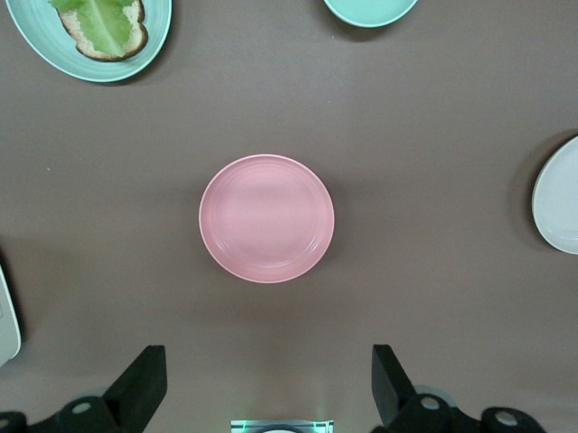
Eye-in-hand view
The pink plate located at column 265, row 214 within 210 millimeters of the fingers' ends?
No.
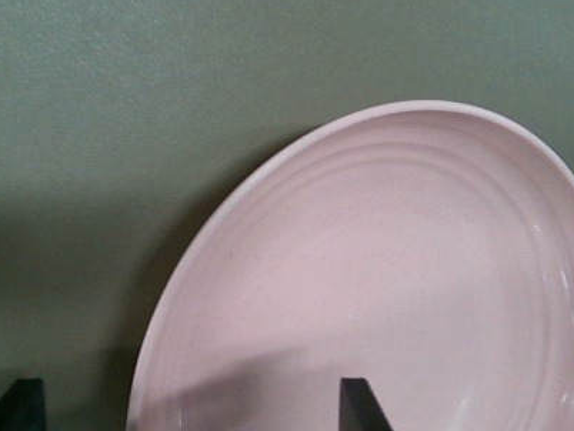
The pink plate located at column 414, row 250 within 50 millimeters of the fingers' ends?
No.
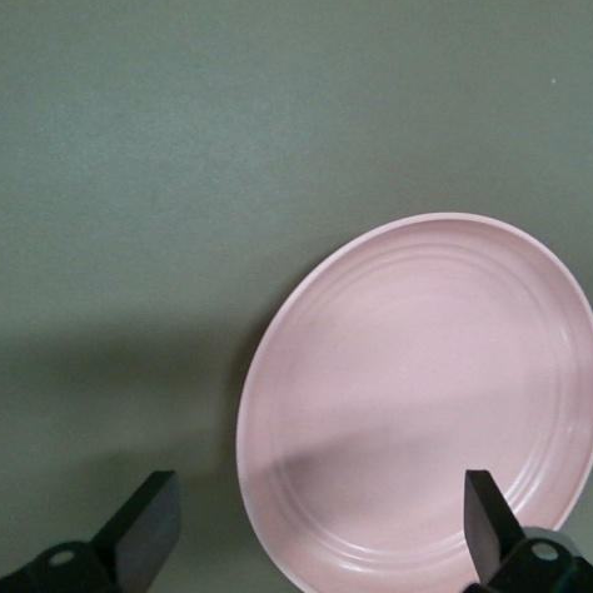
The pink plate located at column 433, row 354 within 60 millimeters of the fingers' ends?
No.
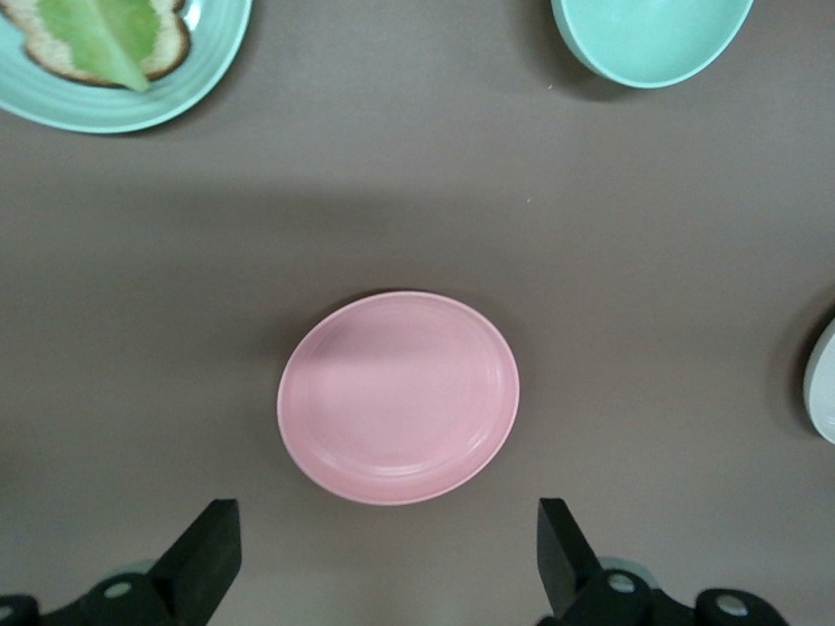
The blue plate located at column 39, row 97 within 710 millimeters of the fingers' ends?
Yes.
